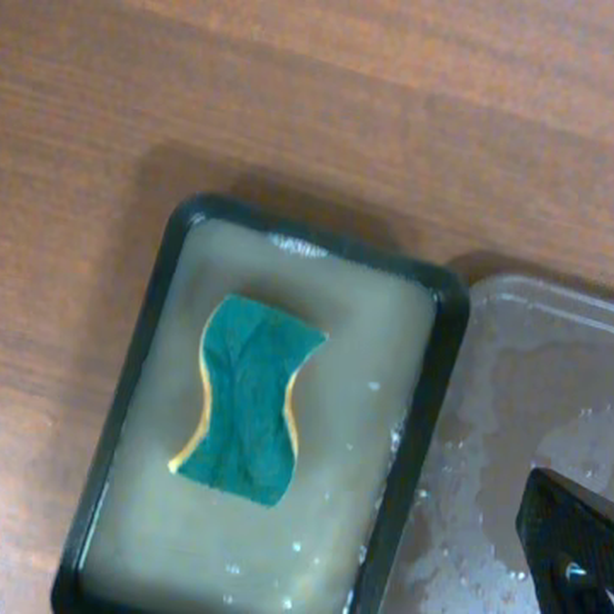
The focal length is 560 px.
<question>I need the distance between the fingertips and the small black tray at (x=132, y=369).
(A) 10.7 inches (B) 5.4 inches (C) 2.7 inches (D) 1.4 inches</question>
<answer>A</answer>
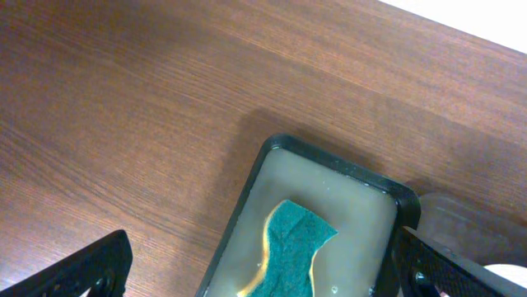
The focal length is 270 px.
<question>I need the distance between the fingertips and the sponge at (x=293, y=242).
(A) 22.6 inches (B) 38.5 inches (C) 13.3 inches (D) 7.8 inches</question>
<answer>D</answer>
